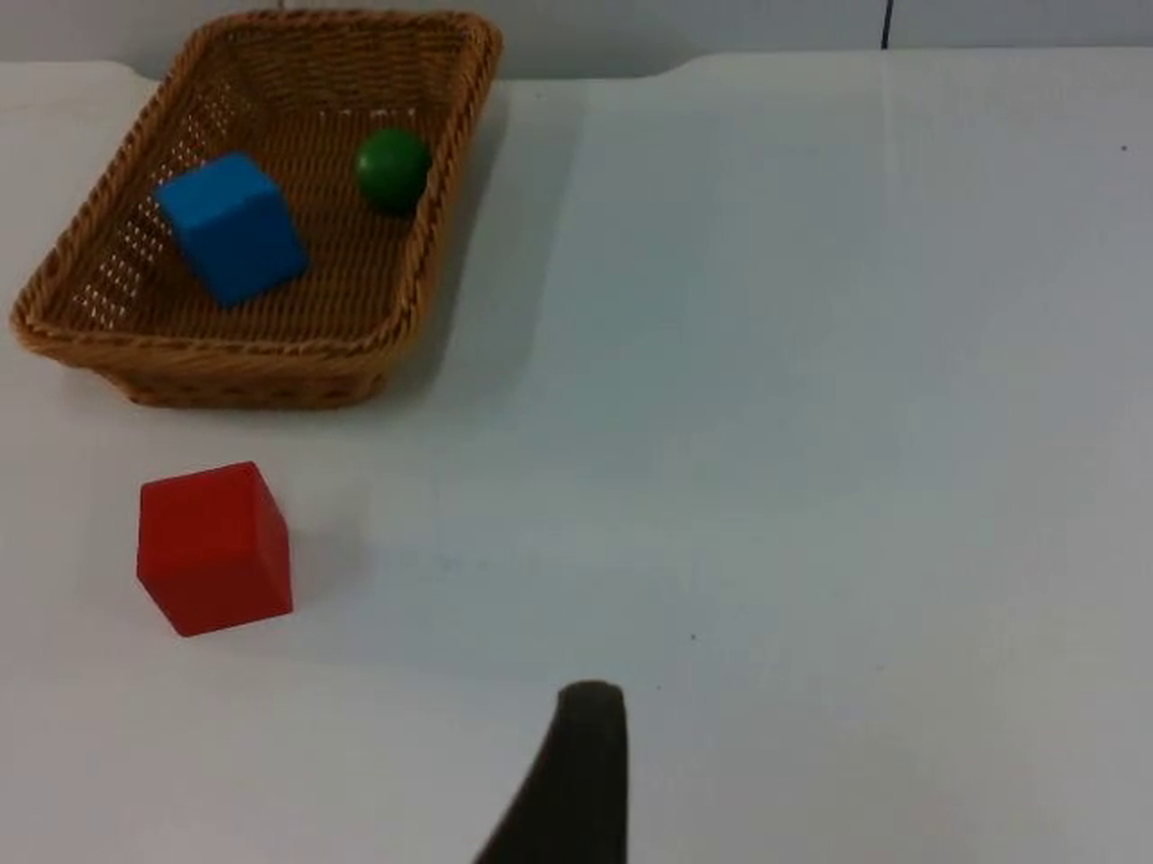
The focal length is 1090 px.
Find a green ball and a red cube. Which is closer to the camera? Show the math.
Green ball: pixel (393, 161), depth ≈ 59.8 cm
Red cube: pixel (213, 567), depth ≈ 43.7 cm
Compare the depths: 43.7 < 59.8
Answer: red cube
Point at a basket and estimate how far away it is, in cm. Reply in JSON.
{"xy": [290, 89], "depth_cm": 69.3}
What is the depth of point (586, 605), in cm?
46.5
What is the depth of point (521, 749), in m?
0.43
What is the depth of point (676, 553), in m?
0.48
